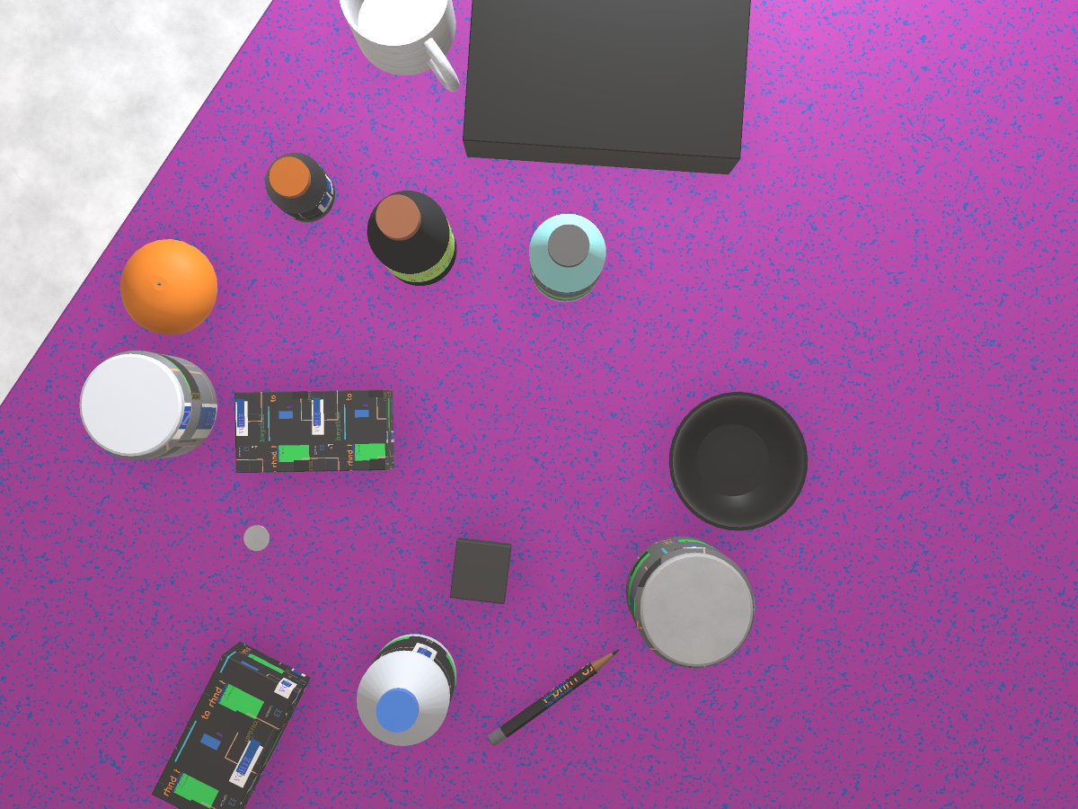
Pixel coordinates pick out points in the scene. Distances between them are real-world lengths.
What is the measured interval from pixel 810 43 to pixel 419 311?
0.387 m

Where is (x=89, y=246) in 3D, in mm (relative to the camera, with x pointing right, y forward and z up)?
(-545, 2149, 191)

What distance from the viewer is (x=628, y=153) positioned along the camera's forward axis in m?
1.372

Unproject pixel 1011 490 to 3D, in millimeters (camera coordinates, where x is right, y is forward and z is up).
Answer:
(386, 1446, -70)

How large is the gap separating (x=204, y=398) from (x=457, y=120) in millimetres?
306

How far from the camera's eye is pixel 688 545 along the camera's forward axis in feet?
4.384

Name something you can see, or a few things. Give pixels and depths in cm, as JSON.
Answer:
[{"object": "mug", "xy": [404, 27], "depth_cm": 144.7}, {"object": "bottle", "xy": [566, 257], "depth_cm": 127.1}]

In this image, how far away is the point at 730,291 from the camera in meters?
1.448

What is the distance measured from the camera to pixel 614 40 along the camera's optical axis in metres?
1.364

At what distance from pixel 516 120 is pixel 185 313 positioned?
0.981ft

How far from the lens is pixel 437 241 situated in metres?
1.297

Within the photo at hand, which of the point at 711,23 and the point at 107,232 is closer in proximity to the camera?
the point at 711,23

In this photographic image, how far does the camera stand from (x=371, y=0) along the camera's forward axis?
1447 millimetres

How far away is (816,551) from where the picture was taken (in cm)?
144.6

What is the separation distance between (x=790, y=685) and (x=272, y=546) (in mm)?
437

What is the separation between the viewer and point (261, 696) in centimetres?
136.6

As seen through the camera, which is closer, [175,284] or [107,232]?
[175,284]
